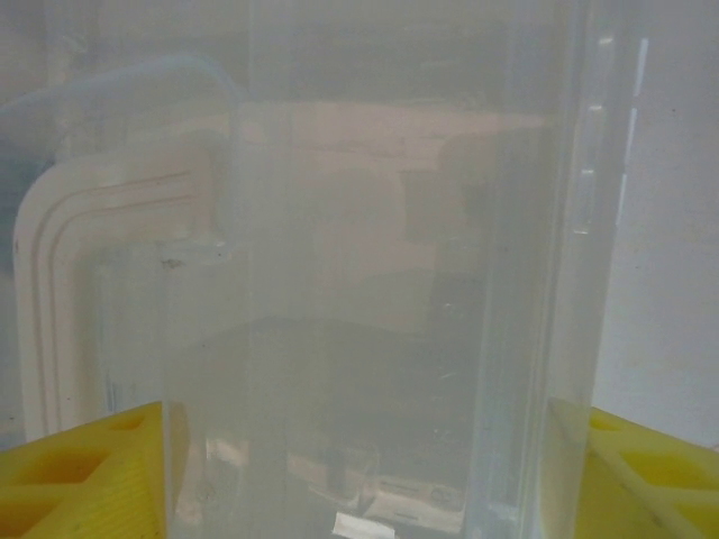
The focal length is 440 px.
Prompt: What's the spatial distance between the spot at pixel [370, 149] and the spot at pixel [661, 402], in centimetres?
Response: The distance separating the spot at pixel [370, 149] and the spot at pixel [661, 402] is roughly 15.6 centimetres.

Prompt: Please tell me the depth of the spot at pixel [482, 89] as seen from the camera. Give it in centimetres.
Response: The spot at pixel [482, 89] sits 17.9 centimetres from the camera.

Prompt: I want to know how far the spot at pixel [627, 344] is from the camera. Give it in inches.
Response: In camera coordinates, the spot at pixel [627, 344] has a depth of 6.7 inches.

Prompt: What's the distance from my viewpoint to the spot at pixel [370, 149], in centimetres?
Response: From the viewpoint of this photo, the spot at pixel [370, 149] is 19.7 centimetres away.

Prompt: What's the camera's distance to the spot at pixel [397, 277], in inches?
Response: The distance from the camera to the spot at pixel [397, 277] is 7.8 inches.

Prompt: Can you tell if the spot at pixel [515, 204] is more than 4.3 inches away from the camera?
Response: yes

